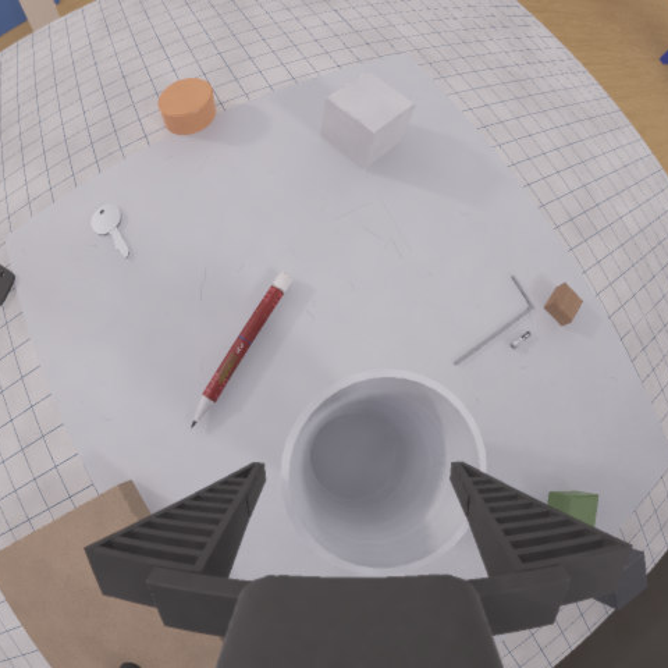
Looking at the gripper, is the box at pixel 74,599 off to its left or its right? left
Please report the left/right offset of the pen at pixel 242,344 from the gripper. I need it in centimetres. left: 6.6 centimetres
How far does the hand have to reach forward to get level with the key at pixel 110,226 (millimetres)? approximately 111 millimetres
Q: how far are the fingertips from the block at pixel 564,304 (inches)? approximately 8.1 inches
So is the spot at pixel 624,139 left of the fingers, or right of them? right
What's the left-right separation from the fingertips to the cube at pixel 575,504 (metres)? right: 0.141 metres
